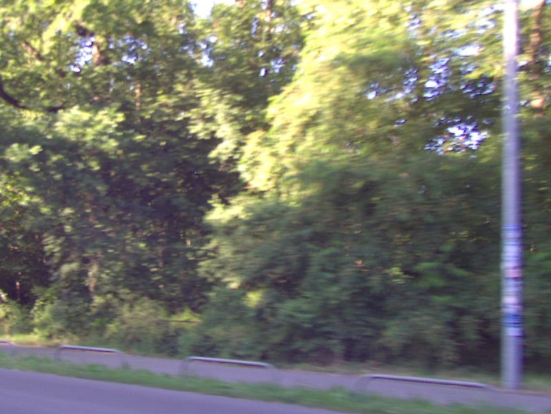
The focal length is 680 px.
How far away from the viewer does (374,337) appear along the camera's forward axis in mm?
12360

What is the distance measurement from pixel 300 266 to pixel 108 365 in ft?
12.9

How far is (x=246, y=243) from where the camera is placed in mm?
14295

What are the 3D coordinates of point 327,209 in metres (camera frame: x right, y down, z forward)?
(0.91, 0.05, 13.16)

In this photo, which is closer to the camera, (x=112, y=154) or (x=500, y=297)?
(x=500, y=297)

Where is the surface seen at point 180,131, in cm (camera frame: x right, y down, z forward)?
(-257, -198, 1838)

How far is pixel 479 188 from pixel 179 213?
6896 millimetres

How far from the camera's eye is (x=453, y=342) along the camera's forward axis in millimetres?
11659

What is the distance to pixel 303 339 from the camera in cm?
1265

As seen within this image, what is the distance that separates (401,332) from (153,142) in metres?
7.92

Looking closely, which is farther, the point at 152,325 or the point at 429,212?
the point at 152,325

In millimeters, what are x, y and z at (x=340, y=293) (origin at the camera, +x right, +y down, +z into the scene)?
(1052, 1427, 11950)

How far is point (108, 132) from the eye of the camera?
14.6 metres

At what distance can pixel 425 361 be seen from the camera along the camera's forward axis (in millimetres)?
11930

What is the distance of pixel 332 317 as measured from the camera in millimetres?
12398

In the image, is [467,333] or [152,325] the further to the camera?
[152,325]

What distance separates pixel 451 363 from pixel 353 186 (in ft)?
12.1

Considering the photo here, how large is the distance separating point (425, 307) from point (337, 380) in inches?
94.5

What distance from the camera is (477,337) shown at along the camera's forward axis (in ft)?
38.5

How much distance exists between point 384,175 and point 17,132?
754 cm

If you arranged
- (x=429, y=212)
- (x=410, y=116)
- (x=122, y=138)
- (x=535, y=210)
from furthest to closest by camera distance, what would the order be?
(x=122, y=138) > (x=410, y=116) > (x=535, y=210) > (x=429, y=212)

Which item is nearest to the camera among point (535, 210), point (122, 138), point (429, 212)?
point (429, 212)

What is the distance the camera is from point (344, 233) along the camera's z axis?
12951 millimetres
